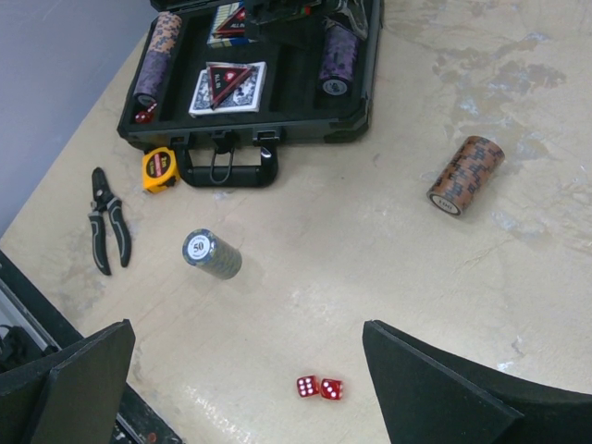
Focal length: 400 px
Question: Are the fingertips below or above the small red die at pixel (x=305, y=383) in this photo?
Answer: above

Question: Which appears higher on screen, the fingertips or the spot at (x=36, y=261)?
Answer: the spot at (x=36, y=261)

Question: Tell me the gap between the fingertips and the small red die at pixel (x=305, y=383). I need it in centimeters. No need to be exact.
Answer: 26

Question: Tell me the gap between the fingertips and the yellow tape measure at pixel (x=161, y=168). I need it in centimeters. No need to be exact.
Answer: 42

